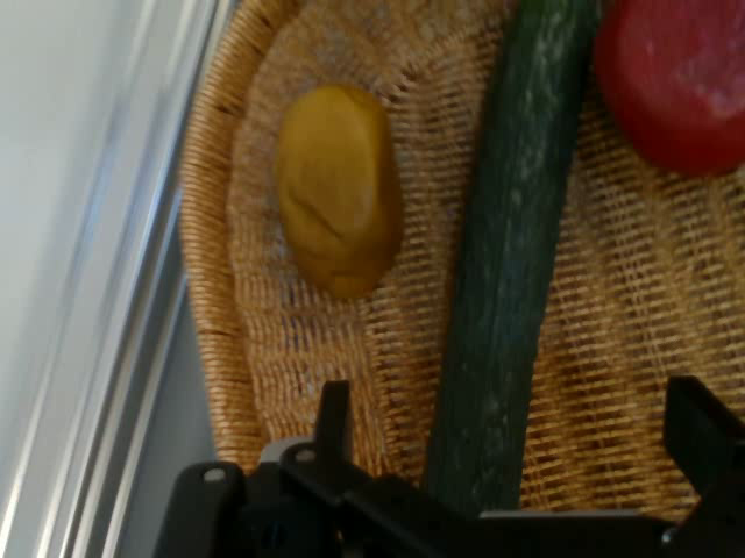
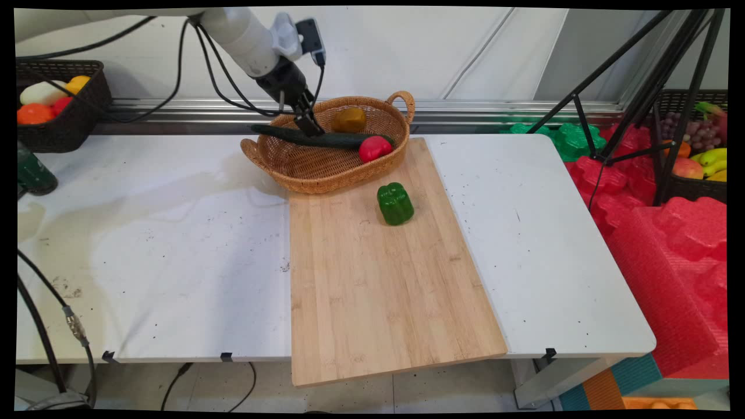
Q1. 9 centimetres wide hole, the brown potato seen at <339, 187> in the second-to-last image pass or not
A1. yes

